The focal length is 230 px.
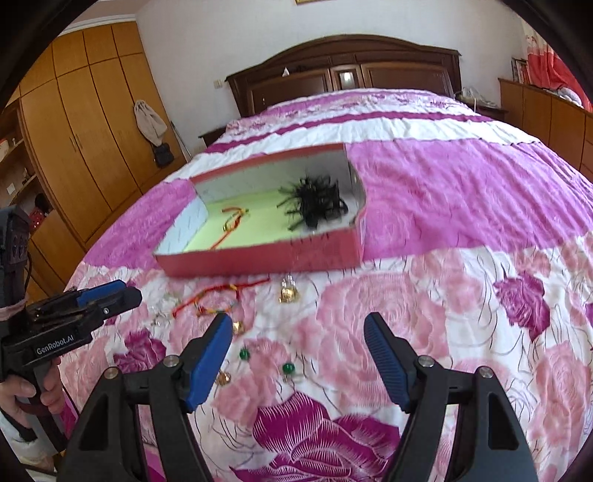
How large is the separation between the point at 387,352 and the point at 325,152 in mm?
275

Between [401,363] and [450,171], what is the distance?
37.7 cm

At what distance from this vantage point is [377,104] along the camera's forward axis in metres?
0.905

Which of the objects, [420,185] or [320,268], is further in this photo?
[420,185]

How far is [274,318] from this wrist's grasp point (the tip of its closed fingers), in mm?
83

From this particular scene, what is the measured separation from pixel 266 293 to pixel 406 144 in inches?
17.94

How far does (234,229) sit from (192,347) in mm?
273

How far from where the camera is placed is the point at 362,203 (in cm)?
26.0

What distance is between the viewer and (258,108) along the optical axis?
64.15 inches

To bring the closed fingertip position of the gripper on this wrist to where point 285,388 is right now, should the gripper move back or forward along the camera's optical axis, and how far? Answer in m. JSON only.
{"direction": "forward", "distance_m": 0.022}

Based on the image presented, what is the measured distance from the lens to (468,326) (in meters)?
0.140

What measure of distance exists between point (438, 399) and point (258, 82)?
2175 millimetres

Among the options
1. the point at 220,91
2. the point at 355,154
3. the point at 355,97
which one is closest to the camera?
the point at 355,154

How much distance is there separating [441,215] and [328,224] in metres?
0.146

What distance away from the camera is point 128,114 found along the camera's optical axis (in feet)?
4.517

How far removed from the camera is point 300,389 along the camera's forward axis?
0.148m

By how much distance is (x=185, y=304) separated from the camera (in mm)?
248

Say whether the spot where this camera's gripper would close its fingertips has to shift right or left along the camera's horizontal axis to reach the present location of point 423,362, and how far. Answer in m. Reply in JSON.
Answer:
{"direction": "right", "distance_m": 0.046}

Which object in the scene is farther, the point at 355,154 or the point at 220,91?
the point at 220,91

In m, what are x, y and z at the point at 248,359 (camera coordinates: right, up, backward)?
(-0.042, -0.089, -0.182)

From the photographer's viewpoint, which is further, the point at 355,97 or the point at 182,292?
the point at 355,97

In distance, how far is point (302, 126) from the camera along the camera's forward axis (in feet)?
2.610

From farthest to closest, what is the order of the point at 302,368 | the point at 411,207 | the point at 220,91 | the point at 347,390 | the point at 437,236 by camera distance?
the point at 220,91 > the point at 411,207 > the point at 437,236 > the point at 302,368 > the point at 347,390

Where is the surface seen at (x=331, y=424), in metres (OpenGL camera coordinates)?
(0.023, -0.113, -0.123)

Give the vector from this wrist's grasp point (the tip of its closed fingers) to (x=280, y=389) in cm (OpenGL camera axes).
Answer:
(-1.4, -6.3, -2.2)

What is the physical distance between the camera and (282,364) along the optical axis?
0.168 m

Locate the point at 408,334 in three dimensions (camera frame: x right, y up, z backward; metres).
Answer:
(0.087, -0.060, -0.157)
